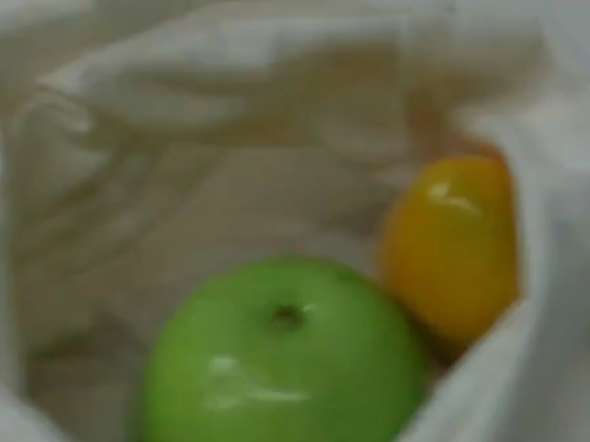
point 195,37 depth value (inches) ... 15
point 226,34 depth value (inches) ... 14
point 309,431 depth value (inches) ... 12
point 110,284 depth value (inches) ... 15
point 445,123 depth value (inches) ... 15
point 253,35 depth value (inches) ... 14
point 513,0 z distance from camera (inches) ... 21
